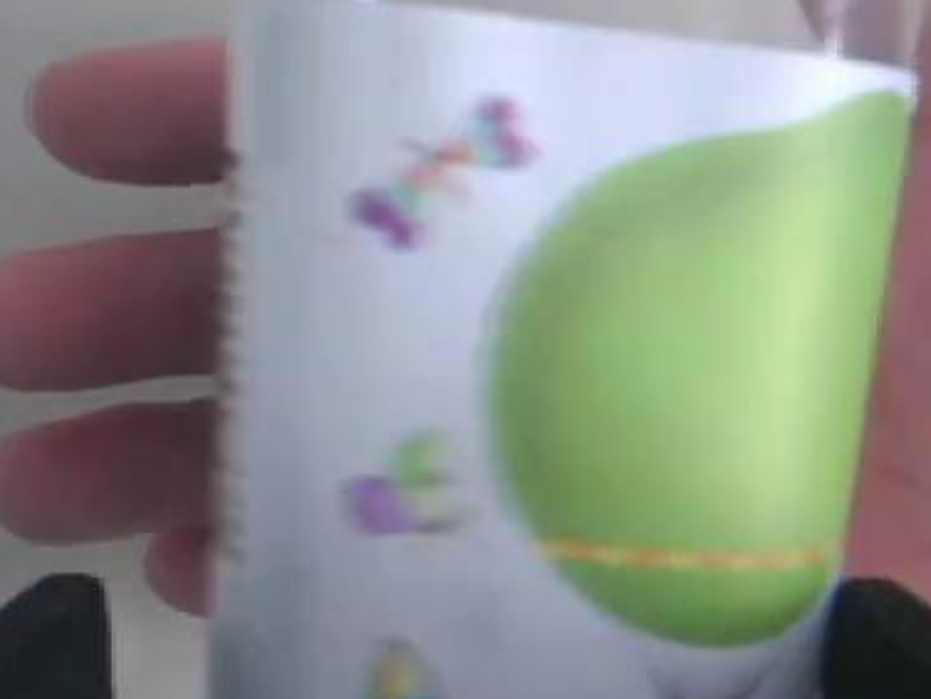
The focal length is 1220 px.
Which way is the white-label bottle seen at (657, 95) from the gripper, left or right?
right
